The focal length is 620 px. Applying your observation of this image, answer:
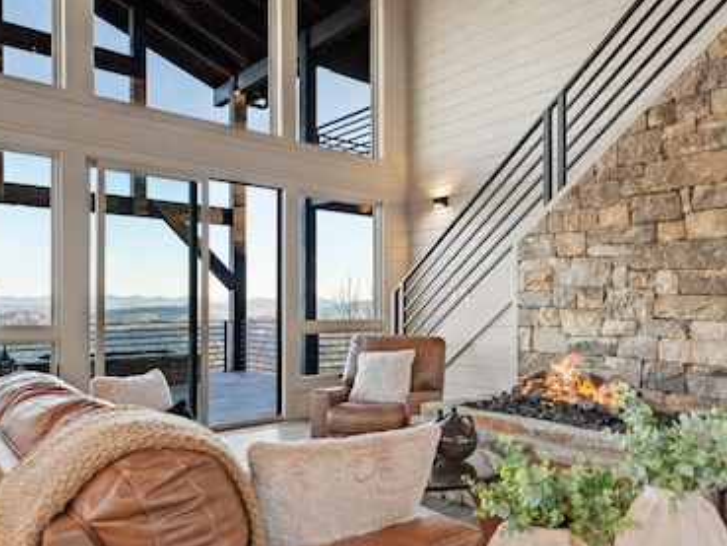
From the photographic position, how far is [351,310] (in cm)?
694

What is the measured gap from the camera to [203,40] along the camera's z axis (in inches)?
247

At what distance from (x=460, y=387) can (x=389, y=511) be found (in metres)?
3.73

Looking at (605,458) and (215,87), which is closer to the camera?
(605,458)

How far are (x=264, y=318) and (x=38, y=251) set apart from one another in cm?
217

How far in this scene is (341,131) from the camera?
704 centimetres

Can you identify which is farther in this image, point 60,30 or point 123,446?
point 60,30

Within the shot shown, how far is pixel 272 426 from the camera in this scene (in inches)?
238

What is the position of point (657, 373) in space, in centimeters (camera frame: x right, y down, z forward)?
(182, 62, 367)

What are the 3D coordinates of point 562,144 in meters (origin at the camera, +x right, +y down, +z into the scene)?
(1.55, -0.99, 4.71)

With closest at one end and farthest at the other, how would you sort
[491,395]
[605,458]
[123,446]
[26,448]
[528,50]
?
1. [123,446]
2. [26,448]
3. [605,458]
4. [491,395]
5. [528,50]

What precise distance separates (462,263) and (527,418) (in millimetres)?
2521

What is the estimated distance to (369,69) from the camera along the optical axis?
286 inches

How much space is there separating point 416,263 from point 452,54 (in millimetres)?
2350

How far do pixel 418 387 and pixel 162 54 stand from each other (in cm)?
382

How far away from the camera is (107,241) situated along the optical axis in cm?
540

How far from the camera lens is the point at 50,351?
16.6 ft

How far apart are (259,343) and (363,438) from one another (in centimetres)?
505

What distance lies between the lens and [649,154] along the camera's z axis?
378cm

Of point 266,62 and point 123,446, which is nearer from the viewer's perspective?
point 123,446

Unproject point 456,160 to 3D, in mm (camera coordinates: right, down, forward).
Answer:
(1022, -1215, 6699)

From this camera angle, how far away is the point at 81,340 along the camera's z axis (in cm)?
515

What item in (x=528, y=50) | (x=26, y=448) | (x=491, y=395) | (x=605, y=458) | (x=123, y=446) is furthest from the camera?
(x=528, y=50)
